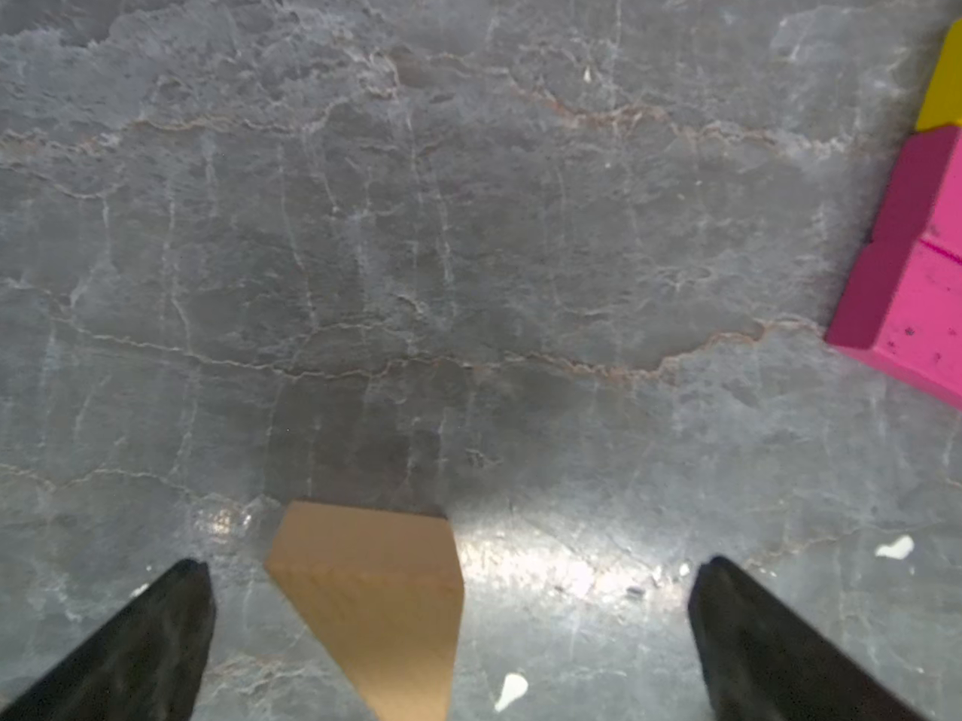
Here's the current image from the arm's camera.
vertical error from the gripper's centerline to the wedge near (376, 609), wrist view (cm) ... down by 1
